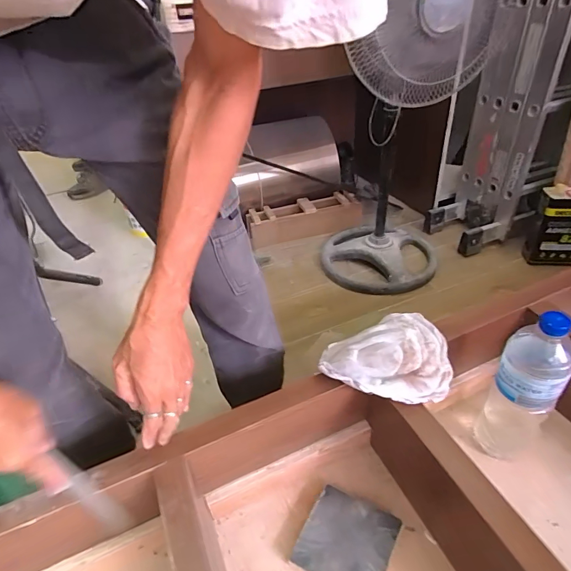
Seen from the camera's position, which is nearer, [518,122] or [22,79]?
[22,79]

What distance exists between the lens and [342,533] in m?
0.512

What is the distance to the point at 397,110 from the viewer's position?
1141mm

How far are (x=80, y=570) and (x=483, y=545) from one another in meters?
0.496

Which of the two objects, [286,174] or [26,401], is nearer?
[26,401]

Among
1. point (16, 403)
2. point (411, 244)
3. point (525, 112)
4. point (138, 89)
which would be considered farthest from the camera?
point (411, 244)

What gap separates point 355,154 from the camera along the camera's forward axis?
2053mm

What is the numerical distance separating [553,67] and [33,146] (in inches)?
55.65

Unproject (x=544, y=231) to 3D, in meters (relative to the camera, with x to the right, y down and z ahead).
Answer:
(0.963, -0.201, 1.462)

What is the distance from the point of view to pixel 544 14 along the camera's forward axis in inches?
45.93

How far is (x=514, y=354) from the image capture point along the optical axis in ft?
1.636

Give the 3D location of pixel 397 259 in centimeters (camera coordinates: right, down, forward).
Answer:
(40.1, -9.3, 141.2)

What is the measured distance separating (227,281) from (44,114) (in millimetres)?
251

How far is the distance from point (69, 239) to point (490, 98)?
4.949 ft

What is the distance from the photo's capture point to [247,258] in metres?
0.515

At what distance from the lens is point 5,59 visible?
0.359 metres

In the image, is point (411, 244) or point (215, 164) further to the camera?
point (411, 244)

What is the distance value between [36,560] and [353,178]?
71.97 inches

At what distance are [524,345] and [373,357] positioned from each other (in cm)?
19.2

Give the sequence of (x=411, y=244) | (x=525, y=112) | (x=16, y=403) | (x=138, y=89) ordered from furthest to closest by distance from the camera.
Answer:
(x=411, y=244) > (x=525, y=112) > (x=138, y=89) > (x=16, y=403)

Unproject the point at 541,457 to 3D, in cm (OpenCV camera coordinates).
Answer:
(38.3, 25.7, 58.0)

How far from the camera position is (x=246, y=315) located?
536 millimetres

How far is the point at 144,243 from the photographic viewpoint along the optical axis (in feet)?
5.323
